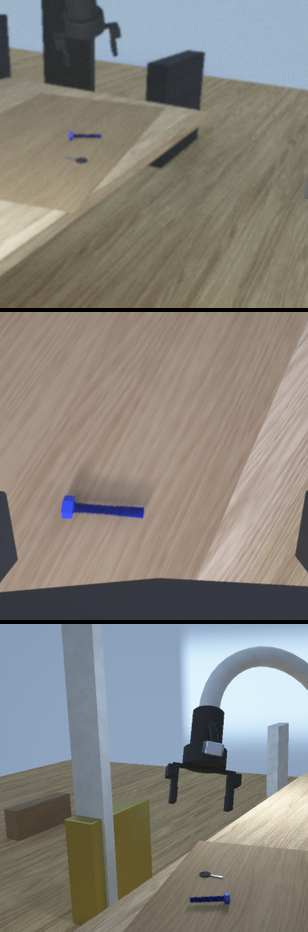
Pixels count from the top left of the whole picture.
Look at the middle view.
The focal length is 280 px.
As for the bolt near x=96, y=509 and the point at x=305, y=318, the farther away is the point at x=305, y=318.
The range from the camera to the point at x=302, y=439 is 340 millimetres.
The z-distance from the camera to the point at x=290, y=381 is 349 millimetres.
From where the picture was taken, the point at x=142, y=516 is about 278 millimetres away.
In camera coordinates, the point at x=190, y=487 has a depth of 303 millimetres.
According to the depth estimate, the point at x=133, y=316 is 318 millimetres from the camera.
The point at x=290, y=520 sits 1144 millimetres from the camera.
